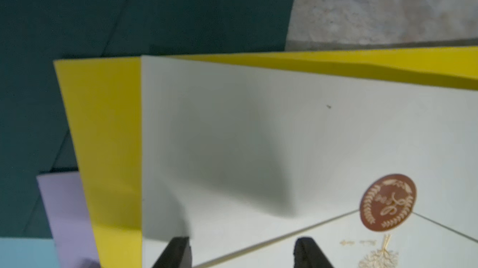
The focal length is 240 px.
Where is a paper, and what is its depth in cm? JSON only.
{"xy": [60, 186], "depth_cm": 9.9}
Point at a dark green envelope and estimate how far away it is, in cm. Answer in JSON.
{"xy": [31, 13], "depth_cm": 7.9}
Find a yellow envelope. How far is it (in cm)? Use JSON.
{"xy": [101, 96], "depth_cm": 9.3}
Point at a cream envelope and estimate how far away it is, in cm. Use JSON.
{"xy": [269, 147], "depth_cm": 10.7}
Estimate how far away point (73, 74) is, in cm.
8.6
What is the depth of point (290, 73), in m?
0.100
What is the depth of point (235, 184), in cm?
11.0
